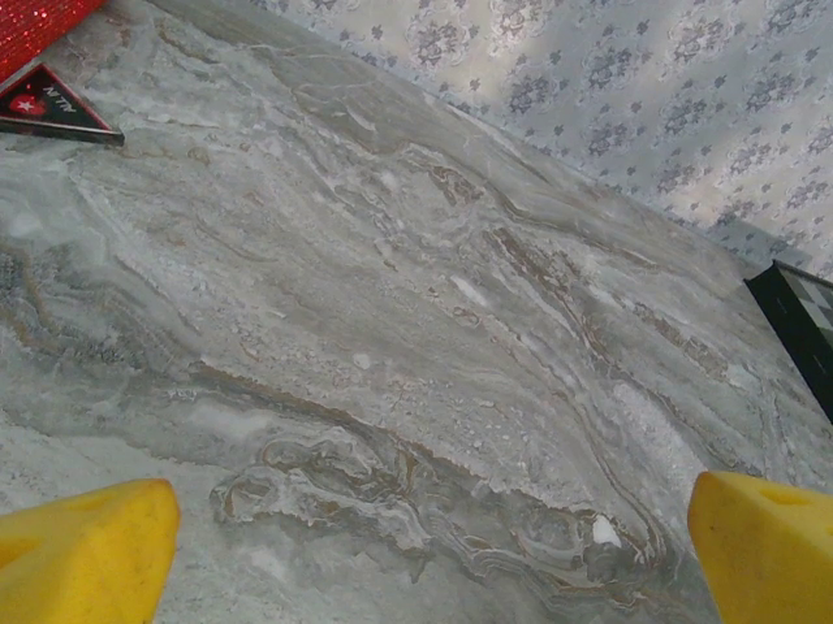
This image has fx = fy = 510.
Q1. If this photo were printed and then turned round through a half circle, which side would the red microphone at (33,25) be on, left or right?
A1. Right.

Q2. Which way must the camera pan, right or left, for the triangular black tag at (39,104) to arrive at the middle of the frame?
A2. Left.

